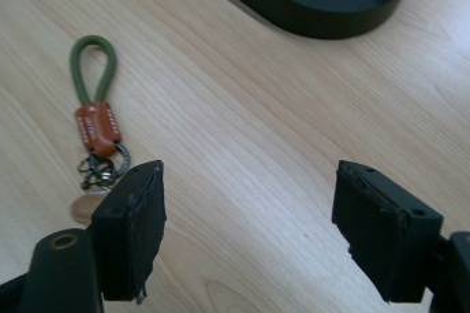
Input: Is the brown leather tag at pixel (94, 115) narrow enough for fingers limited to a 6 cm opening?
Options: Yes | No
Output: Yes
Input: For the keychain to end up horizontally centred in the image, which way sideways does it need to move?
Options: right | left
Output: right
